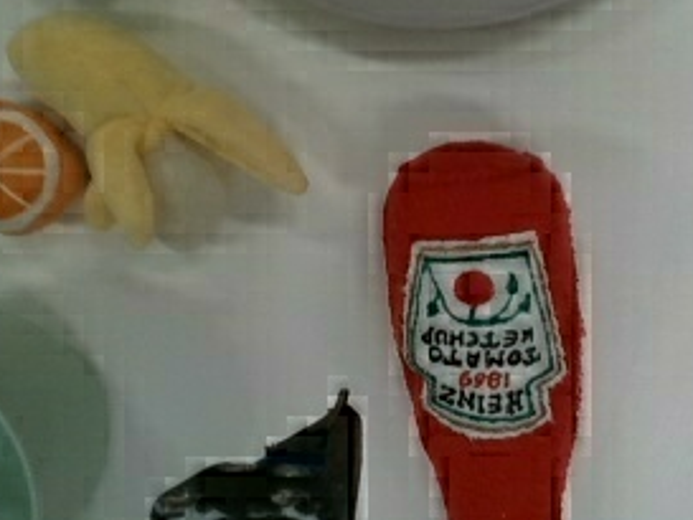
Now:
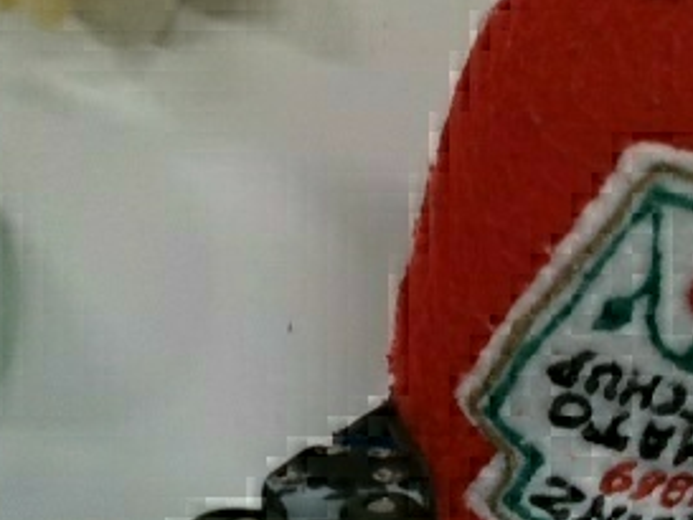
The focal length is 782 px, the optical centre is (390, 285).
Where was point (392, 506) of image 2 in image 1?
on the gripper
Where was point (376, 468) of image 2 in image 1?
on the gripper
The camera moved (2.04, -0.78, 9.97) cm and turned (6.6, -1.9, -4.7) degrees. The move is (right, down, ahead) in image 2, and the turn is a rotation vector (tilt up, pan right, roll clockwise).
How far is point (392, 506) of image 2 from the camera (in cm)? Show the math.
In image 1: it moves with the camera, so can't triangulate
Depth: about 10.8 cm
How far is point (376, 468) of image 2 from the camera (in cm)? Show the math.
In image 1: it moves with the camera, so can't triangulate
Depth: about 12.2 cm
